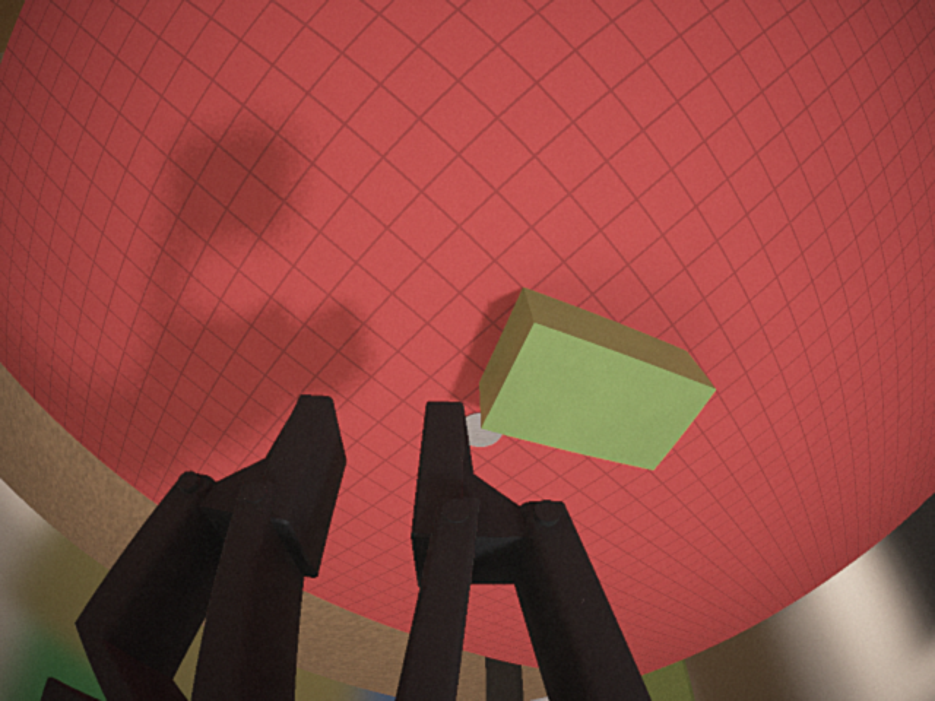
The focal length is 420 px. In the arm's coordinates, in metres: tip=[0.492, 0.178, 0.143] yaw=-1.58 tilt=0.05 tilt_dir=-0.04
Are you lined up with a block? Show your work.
Block: pixel (589, 384)
Where the gripper would land: (422, 277)
Gap right in the picture: about 0.072 m
Gap up in the picture: about -0.031 m
Picture right, in the arm's axes = (cos(yaw), sin(yaw)) = (cos(-1.58), sin(-1.58)) = (-0.009, -1.000)
Picture up, in the arm's axes = (-sin(yaw), cos(yaw)) = (1.000, -0.009)
Move = gap right * picture right + gap up * picture up = 0.072 * (-0.009, -1.000) + (-0.031) * (1.000, -0.009) = (-0.032, -0.072) m
Goal = tip + move = (0.492, 0.178) + (-0.032, -0.072) = (0.460, 0.106) m
Distance to move = sqrt((-0.032)^2 + (-0.072)^2) = 0.079 m
Lined up (within 0.02 m)? 0.079 >= 0.02, so no
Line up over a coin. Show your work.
Coin: pixel (476, 434)
Where the gripper would land: (422, 277)
Gap right in the picture: about 0.029 m
Gap up in the picture: about -0.090 m
Picture right, in the arm's axes = (cos(yaw), sin(yaw)) = (cos(-1.58), sin(-1.58)) = (-0.009, -1.000)
Picture up, in the arm's axes = (-sin(yaw), cos(yaw)) = (1.000, -0.009)
Move = gap right * picture right + gap up * picture up = 0.029 * (-0.009, -1.000) + (-0.090) * (1.000, -0.009) = (-0.090, -0.028) m
Goal = tip + move = (0.492, 0.178) + (-0.090, -0.028) = (0.402, 0.150) m
Distance to move = sqrt((-0.090)^2 + (-0.028)^2) = 0.094 m
Lined up before the move (within 0.02 m)? 0.094 >= 0.02, so no
